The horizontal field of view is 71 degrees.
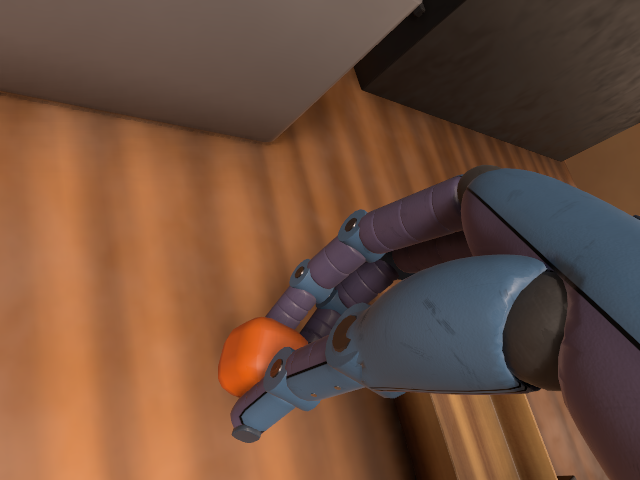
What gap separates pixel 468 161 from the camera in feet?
1.925

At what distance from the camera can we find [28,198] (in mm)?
217

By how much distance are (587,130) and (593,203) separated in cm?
79.6

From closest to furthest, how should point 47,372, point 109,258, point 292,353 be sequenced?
1. point 292,353
2. point 47,372
3. point 109,258

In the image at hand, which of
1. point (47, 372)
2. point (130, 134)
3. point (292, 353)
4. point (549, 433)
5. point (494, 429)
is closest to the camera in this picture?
point (292, 353)

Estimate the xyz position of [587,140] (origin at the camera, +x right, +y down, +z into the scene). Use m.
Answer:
(0.483, -0.180, 0.806)

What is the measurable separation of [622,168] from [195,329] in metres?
1.568

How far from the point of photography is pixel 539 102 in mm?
611

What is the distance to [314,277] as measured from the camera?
0.183m

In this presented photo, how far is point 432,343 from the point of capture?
3.67 inches

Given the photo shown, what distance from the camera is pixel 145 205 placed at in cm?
25.7

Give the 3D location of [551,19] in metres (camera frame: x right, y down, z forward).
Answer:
(0.231, -0.220, 0.444)

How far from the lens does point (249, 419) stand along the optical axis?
0.161 metres

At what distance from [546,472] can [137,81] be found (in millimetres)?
416

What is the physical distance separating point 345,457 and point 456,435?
0.118 m

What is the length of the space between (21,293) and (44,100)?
107mm

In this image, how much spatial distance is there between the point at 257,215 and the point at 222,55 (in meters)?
0.108

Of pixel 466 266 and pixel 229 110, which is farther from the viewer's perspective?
pixel 229 110

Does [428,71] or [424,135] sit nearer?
[428,71]

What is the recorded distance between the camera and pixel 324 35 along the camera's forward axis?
0.247 metres

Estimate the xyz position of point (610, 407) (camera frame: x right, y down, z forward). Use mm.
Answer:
(42, 24, 64)

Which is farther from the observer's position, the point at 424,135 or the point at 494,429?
the point at 424,135

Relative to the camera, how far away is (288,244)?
318mm
